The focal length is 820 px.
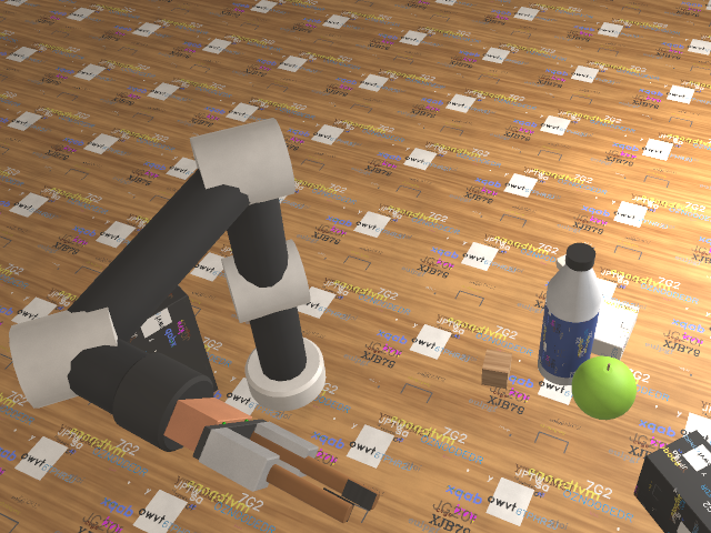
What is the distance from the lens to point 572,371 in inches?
36.80

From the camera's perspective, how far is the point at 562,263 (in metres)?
1.078

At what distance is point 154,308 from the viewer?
0.697 m

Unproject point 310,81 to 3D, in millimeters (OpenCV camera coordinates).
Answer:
(-79, -324, 1454)

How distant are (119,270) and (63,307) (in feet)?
1.539

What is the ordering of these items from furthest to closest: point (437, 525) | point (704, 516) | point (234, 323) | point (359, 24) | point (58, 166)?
point (359, 24), point (58, 166), point (234, 323), point (437, 525), point (704, 516)

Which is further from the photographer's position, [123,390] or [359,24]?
[359,24]

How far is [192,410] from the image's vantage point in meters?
0.609

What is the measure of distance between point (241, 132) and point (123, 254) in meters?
0.143

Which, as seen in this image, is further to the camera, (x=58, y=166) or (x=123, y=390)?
(x=58, y=166)

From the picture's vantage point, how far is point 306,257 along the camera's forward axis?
3.740 ft

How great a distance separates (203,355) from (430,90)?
2.251 ft

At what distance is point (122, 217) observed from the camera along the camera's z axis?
4.031ft

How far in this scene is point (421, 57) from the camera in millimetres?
1487

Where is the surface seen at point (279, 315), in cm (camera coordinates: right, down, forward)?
(-8.0, 5.2, 87.2)

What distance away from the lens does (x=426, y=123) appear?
1.341 m

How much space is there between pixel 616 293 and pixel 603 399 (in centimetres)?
21.6
